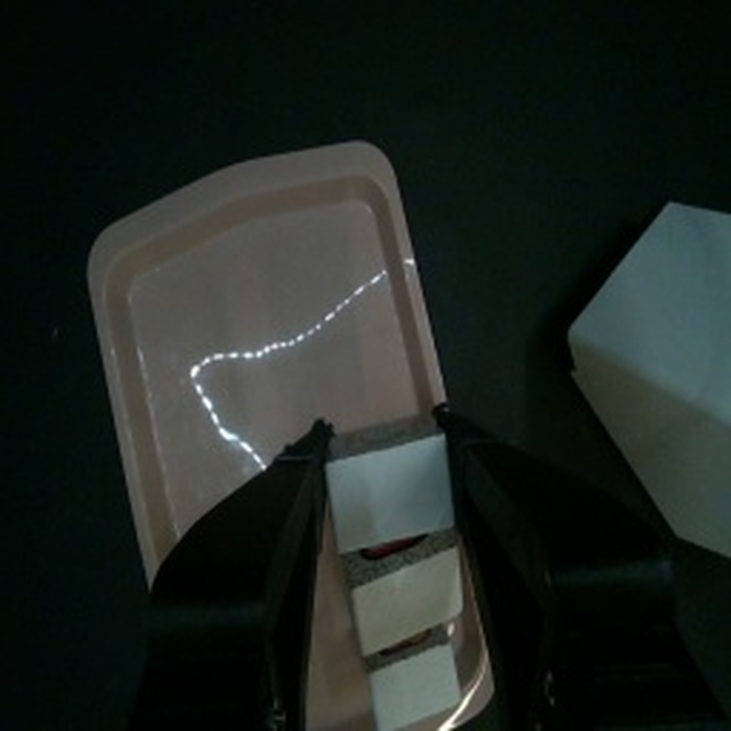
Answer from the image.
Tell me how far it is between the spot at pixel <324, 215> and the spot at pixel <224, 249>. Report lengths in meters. approx. 0.043 m
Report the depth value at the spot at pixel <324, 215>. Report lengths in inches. approx. 7.4 in
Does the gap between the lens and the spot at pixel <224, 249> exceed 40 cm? no
